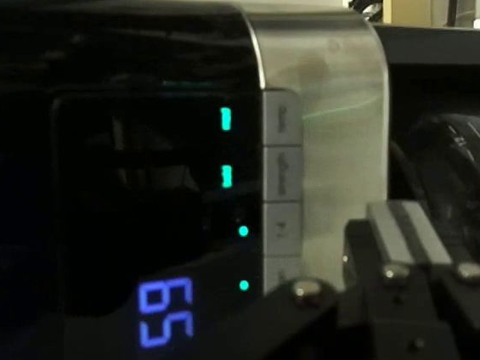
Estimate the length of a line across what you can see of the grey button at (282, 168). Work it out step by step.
Physical span ~ 1.6 cm
Edges: (282, 147), (282, 200)
Span in the image = 200 - 147 = 53 px
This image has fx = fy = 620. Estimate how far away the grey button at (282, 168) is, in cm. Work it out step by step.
Depth = focal length * physical span / span in the image = 620 * 1.6 / 53 = 18.7 cm
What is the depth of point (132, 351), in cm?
16.8
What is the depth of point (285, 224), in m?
0.182
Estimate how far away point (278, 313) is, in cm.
11.2
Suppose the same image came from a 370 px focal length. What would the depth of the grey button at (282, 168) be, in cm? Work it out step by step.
Depth = focal length * physical span / span in the image = 370 * 1.6 / 53 = 11.2 cm
